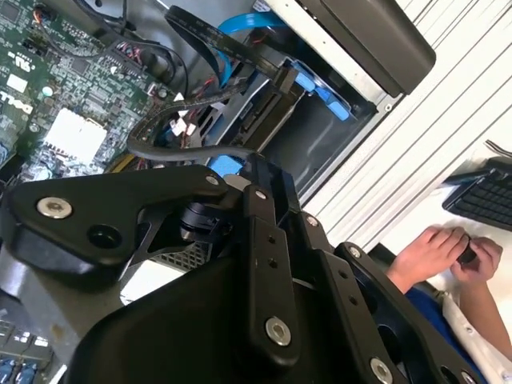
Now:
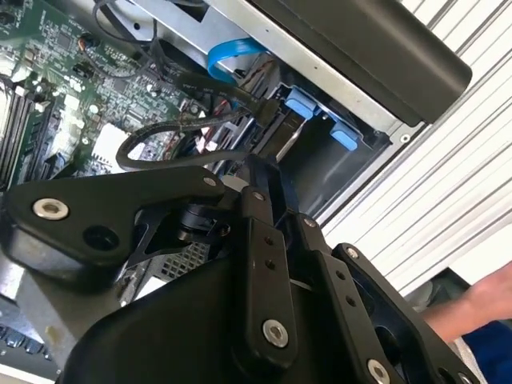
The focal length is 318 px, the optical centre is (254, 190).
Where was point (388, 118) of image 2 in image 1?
[376, 89]
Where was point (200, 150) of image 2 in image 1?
[177, 134]
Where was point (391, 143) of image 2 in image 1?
[377, 112]
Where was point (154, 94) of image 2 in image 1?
[118, 77]
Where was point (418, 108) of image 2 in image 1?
[400, 81]
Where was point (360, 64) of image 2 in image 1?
[360, 41]
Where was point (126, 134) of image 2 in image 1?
[86, 121]
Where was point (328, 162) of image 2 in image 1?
[308, 138]
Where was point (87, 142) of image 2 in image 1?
[36, 129]
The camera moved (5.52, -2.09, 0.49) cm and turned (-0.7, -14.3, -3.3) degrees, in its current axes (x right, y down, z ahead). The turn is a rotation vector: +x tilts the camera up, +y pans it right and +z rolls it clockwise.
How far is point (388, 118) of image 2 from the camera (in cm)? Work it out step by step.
Same point in image 1: (376, 89)
Lens distortion: small
Without the rotation = (376, 89) rotated by (0.7, 14.3, 3.3) degrees = (487, 80)
Parallax in x = 487 - 388 = 99 px
Pixels from centre = 487 - 254 = 233 px
Depth = (focal length * move right - pixels from centre * move ahead) / parallax = (318 * 5.52 - 233 * 0.49) / 99 = (1755.36 - 114.17) / 99 = 1641.19 / 99 = 16.6 cm
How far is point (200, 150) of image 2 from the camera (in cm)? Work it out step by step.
Same point in image 1: (177, 134)
Lens distortion: small
Without the rotation = (177, 134) rotated by (0.7, 14.3, 3.3) degrees = (261, 130)
Parallax in x = 261 - 200 = 61 px
Pixels from centre = 261 - 254 = 7 px
Depth = (focal length * move right - pixels from centre * move ahead) / parallax = (318 * 5.52 - 7 * 0.49) / 61 = (1755.36 - 3.43) / 61 = 1751.93 / 61 = 28.7 cm
